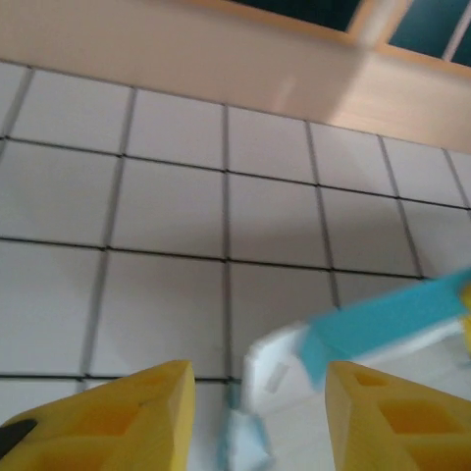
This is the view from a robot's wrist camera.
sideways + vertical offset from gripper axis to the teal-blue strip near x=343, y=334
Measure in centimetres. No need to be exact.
4 centimetres right / 5 centimetres down
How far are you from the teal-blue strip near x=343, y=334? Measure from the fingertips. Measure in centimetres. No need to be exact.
11 centimetres
